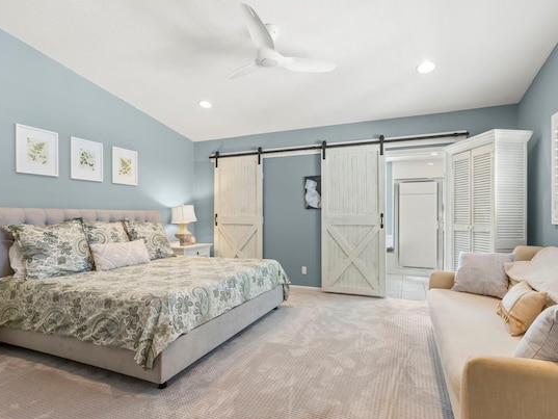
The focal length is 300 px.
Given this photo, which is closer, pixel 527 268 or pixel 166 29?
pixel 527 268

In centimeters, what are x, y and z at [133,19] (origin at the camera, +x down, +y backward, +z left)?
(-171, -277, 130)

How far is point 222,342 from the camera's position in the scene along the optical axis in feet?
8.79

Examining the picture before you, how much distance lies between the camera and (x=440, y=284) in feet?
9.55

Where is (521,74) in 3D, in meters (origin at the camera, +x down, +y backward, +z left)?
(-1.45, -3.10, -2.60)

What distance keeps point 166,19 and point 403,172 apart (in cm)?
484

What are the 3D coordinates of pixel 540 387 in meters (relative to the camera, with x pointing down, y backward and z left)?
(0.66, -1.05, -0.97)

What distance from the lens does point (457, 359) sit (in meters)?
1.53

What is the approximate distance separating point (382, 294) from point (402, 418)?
2.62m

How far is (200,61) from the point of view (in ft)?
10.8

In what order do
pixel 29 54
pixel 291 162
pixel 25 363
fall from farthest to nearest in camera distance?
pixel 291 162 > pixel 29 54 > pixel 25 363

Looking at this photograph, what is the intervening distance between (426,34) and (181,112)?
339 centimetres

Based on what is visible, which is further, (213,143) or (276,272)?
(213,143)

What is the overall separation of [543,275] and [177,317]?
8.61 feet

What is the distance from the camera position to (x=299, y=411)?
1.80 m

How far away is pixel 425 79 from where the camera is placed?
10.9 feet

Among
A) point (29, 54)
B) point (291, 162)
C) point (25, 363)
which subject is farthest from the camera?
point (291, 162)

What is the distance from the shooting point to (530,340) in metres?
1.16

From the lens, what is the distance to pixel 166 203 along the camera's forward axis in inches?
197

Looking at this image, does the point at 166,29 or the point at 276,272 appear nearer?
the point at 166,29

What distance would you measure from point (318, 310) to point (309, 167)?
2202mm

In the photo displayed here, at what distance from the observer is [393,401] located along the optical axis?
6.08 ft

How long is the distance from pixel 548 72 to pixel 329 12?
7.33 feet
